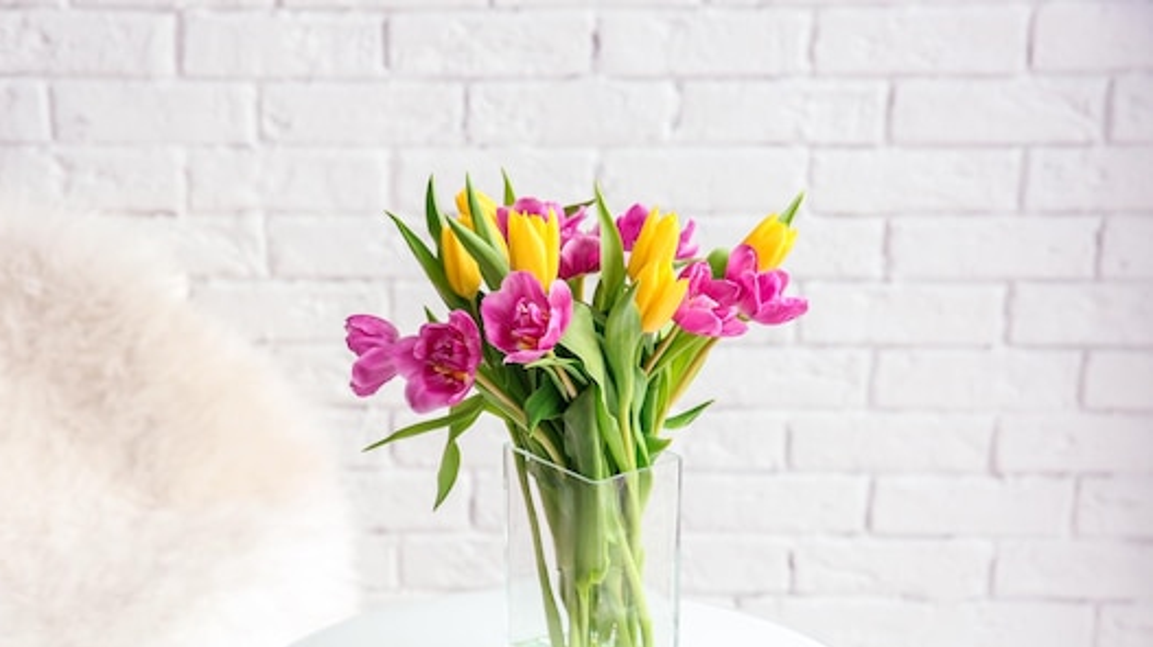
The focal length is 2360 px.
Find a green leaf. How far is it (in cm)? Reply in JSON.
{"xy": [609, 259], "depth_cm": 151.9}
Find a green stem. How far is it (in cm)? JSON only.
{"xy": [519, 418], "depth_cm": 157.1}
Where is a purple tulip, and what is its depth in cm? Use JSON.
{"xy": [440, 361], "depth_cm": 149.2}
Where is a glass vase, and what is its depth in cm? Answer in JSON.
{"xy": [594, 613], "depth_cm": 158.6}
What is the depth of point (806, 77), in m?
2.34
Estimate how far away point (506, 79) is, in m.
2.36
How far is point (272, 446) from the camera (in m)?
2.22
